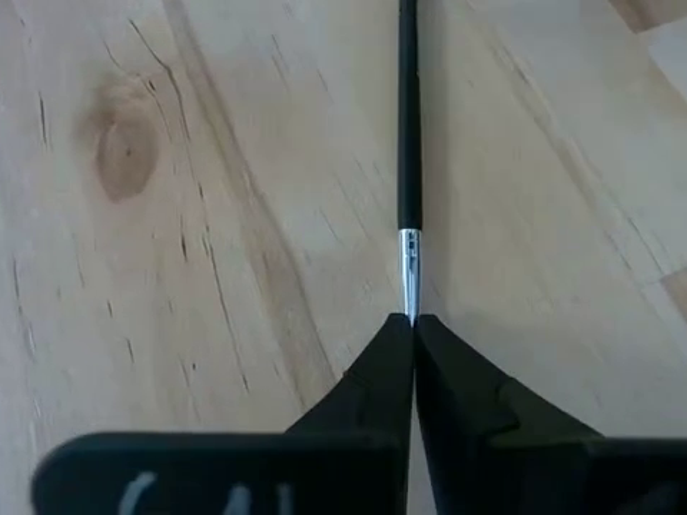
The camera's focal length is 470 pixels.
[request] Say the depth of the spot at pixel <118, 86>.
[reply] Depth: 11.5 cm.
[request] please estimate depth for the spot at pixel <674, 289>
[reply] The depth is 9.2 cm.
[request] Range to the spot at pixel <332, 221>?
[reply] 10.1 cm from the camera.
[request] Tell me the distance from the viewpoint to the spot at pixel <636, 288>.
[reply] Roughly 9.2 cm.
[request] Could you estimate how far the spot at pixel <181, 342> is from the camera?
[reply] 9.6 cm or so.
